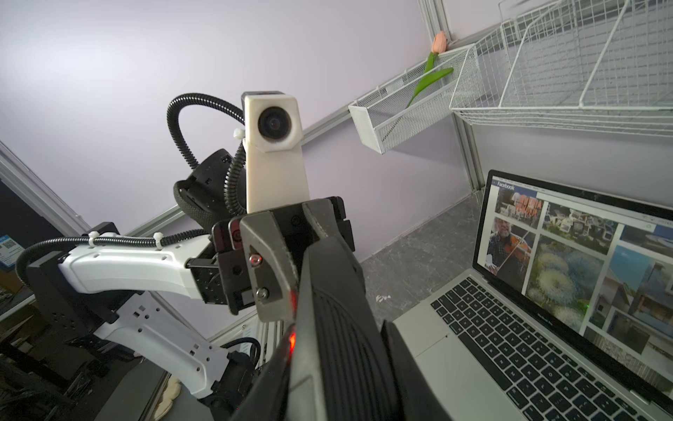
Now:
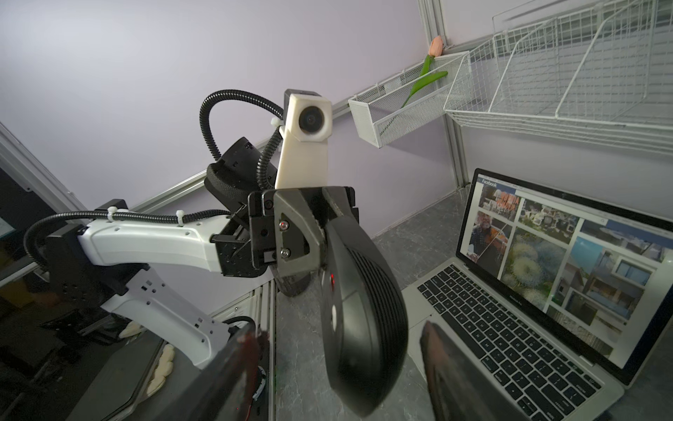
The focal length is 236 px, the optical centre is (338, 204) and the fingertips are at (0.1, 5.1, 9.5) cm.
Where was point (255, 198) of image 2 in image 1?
[221, 229]
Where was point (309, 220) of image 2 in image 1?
[279, 254]
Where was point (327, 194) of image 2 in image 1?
[308, 212]
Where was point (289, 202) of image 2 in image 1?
[257, 231]
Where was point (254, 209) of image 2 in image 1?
[221, 243]
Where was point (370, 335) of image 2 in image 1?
out of view
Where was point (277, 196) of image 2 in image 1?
[243, 225]
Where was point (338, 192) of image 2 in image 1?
[321, 207]
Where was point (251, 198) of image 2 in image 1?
[216, 229]
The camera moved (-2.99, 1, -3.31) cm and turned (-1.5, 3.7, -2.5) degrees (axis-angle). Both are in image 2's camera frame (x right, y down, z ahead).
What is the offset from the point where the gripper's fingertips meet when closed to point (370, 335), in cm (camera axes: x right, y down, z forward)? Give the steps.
Match in image 1: out of view, so can't triangulate
Depth by eye ≈ 9.2 cm
Right of the camera ≈ 1.3 cm
Down from the camera ≈ 4.8 cm
From the fingertips = (right, down, depth) - fingertips = (1.3, 4.8, 9.2) - (0.1, 5.1, 9.5) = (1.2, -0.3, -0.3) cm
Would the fingertips close on that exact spot? yes
